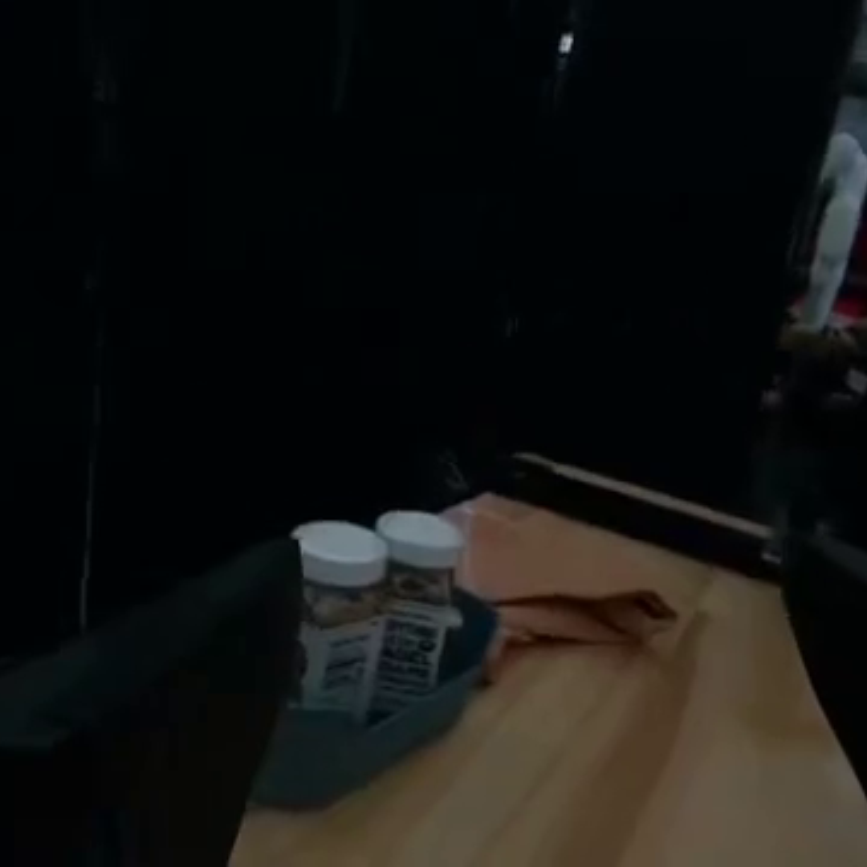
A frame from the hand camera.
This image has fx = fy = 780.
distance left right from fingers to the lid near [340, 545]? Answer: 0.076m to the left
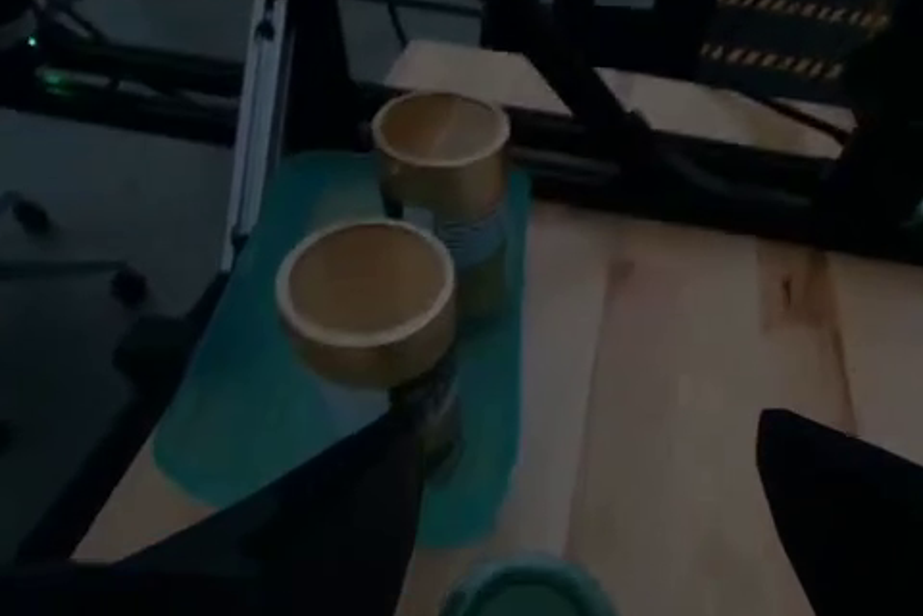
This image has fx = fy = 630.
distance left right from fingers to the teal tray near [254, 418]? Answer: 0.120m to the left
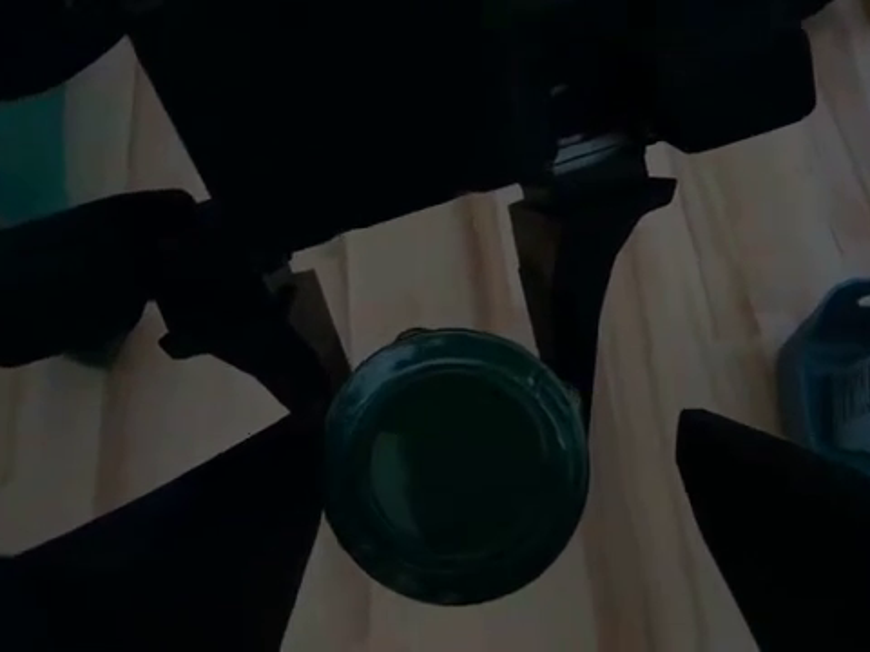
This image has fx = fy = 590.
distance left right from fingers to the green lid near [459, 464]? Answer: 0.010m to the left
